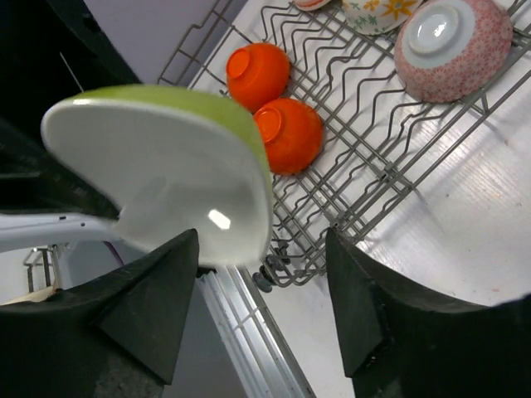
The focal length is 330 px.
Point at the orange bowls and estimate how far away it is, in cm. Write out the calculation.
Pixel: (290, 133)
Edges: (280, 98), (304, 168)
Size in pixels = √((304 - 280)² + (168 - 98)²) = 74 px
Physical size ≈ 10.1 cm
Distance = focal length × physical size / size in pixels = 330 × 10.1 / 74 = 45.0 cm
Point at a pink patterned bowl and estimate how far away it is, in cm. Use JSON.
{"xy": [452, 37], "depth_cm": 30.9}
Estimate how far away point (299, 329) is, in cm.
43.8
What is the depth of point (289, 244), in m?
0.462
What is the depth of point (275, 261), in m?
0.418
